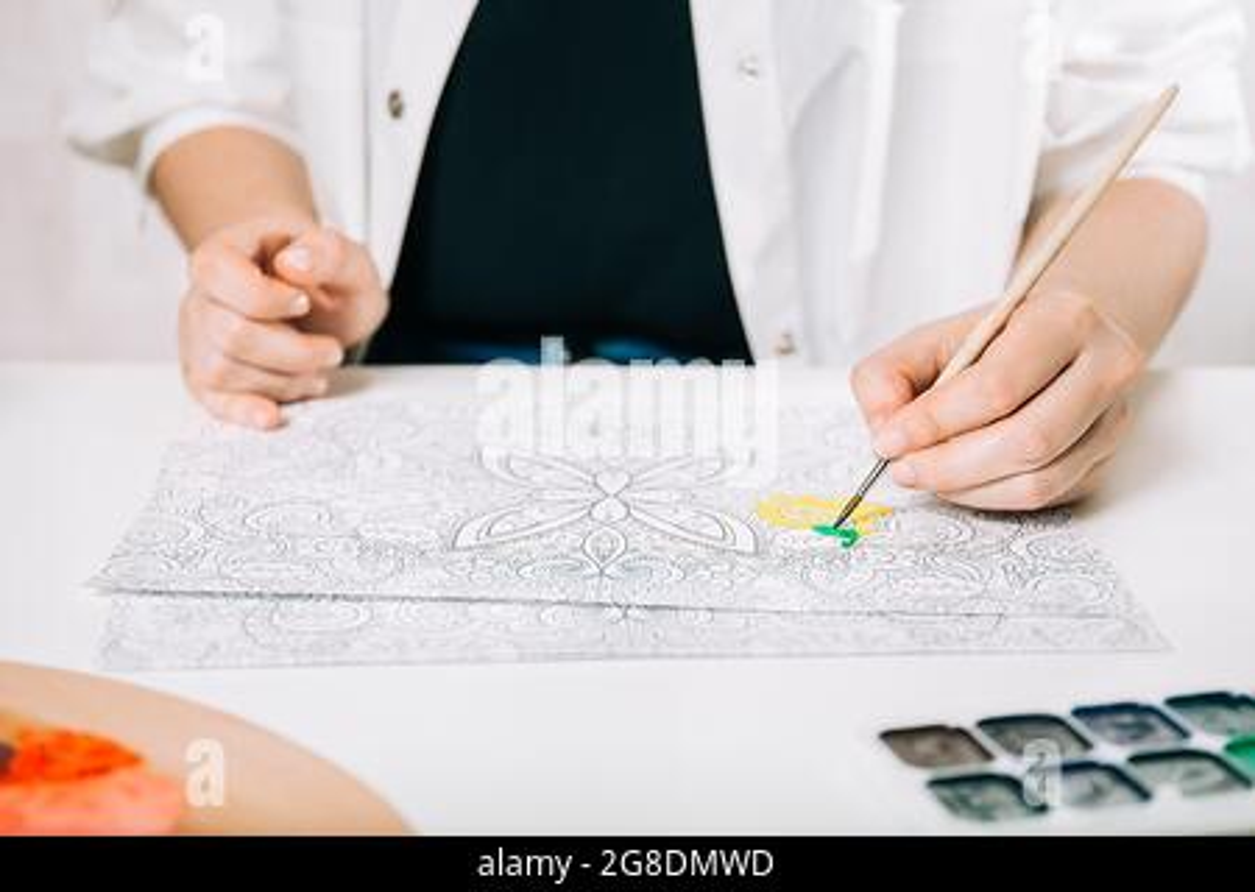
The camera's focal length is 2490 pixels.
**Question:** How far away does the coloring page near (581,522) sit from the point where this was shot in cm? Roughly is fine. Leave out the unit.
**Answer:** 75

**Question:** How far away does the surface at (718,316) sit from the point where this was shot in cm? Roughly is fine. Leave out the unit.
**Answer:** 105

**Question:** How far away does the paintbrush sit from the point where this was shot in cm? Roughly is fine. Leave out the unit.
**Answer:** 74

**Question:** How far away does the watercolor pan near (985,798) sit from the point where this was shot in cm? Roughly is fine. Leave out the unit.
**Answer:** 60

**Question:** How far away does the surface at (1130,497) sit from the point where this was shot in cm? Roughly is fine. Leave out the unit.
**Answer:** 79

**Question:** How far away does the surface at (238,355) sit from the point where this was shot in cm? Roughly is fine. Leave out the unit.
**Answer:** 84

